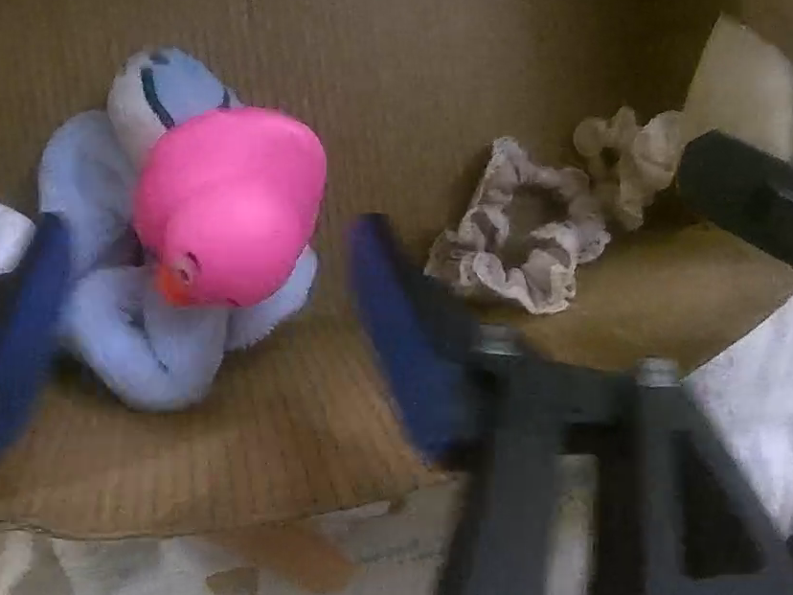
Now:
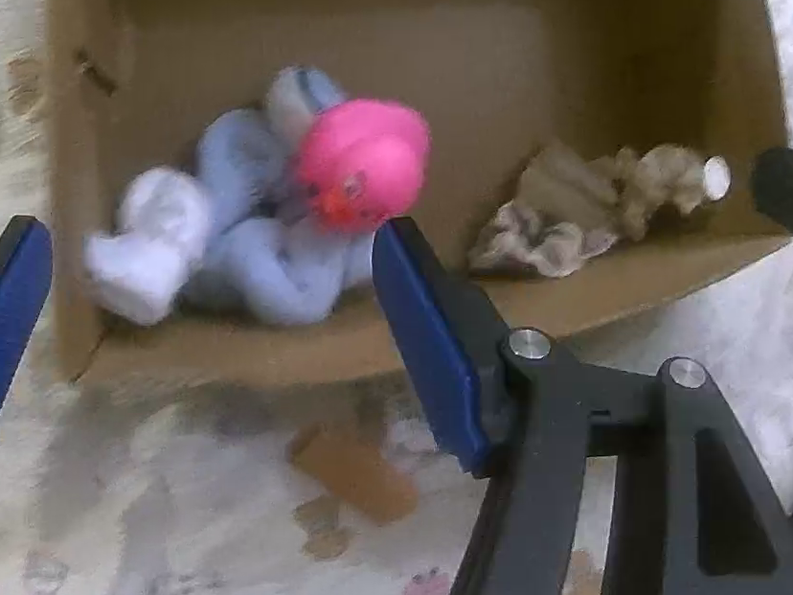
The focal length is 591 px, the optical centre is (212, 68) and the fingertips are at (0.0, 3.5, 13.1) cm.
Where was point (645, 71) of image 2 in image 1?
[658, 10]
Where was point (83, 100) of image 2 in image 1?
out of view
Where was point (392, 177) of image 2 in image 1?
[248, 237]
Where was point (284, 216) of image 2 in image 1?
[145, 264]
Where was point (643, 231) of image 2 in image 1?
[639, 223]
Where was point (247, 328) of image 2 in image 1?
[103, 411]
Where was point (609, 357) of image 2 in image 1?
[583, 363]
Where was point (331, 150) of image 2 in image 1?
[173, 202]
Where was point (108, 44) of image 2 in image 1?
out of view
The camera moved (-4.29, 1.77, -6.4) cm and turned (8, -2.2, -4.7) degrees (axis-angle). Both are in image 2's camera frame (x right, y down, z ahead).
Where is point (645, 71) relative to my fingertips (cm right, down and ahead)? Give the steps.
Match in image 1: (658, 10)
Lens distortion: large, but it has little effect on this depth
With the camera's turn undone = (658, 10) rotated by (-8, 2.2, 4.7) degrees = (695, 131)
Shift in y = 131 - 71 = 60 px
Pixels from centre = 131 - 68 = 63 px
Depth = (focal length * move down - pixels from centre * move ahead) / shift = (591 * 1.77 - 63 * (-6.4)) / 60 = (1046.07 - (-403.2)) / 60 = 1449.27 / 60 = 24.2 cm
Right of the camera ~ 22.0 cm
Down from the camera ~ 0.1 cm
From the fingertips = (right, down, depth) - fingertips = (22.0, 0.1, 24.2) - (0.0, 3.5, 13.1) = (22.0, -3.4, 11.1) cm
Between the fingers? no
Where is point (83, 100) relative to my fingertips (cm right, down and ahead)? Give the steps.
Match in image 1: out of view, so can't triangulate
Depth ~ 19.1 cm
Right of the camera = (x - centre x) * depth / focal length = (83 - 212) * 19.1 / 591 = -4.2 cm
Down from the camera = (y - centre y) * depth / focal length = (100 - 68) * 19.1 / 591 = 1.0 cm
From the fingertips = (right, down, depth) - fingertips = (-4.2, 1.0, 19.1) - (0.0, 3.5, 13.1) = (-4.2, -2.5, 6.0) cm
Between the fingers? no
